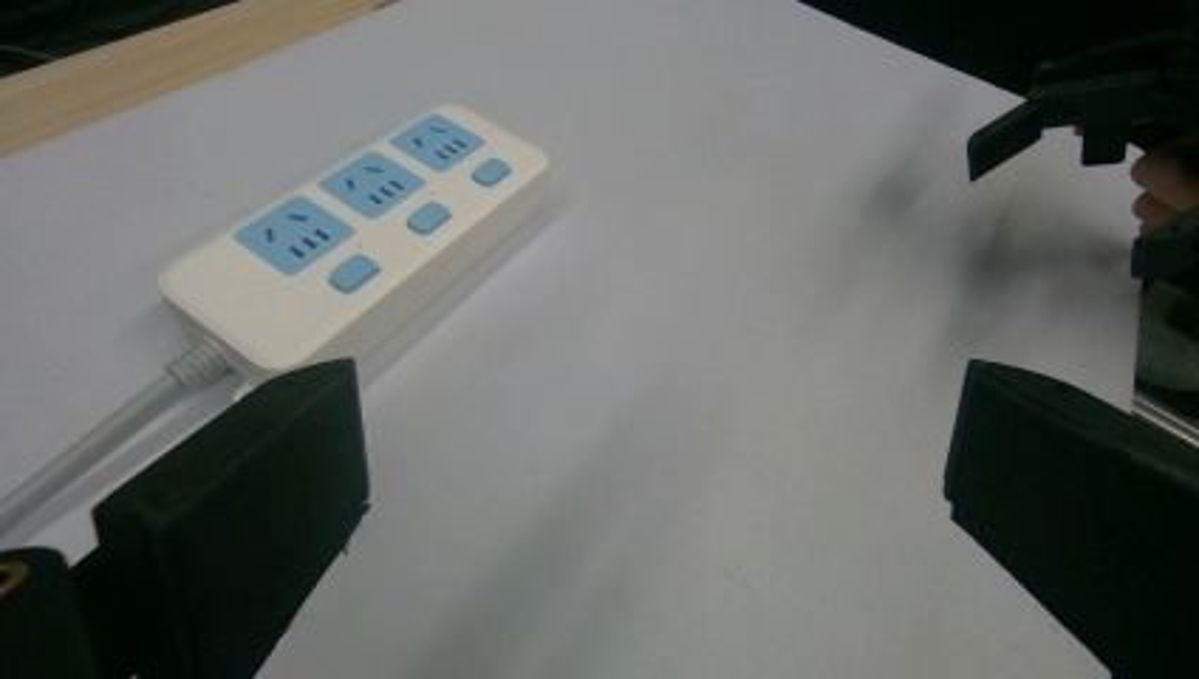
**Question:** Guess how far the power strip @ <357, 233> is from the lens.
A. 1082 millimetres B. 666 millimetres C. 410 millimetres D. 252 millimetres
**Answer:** D.

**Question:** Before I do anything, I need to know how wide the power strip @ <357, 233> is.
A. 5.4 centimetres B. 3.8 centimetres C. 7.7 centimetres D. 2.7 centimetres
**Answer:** C.

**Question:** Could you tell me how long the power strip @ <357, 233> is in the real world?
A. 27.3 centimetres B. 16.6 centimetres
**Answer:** B.

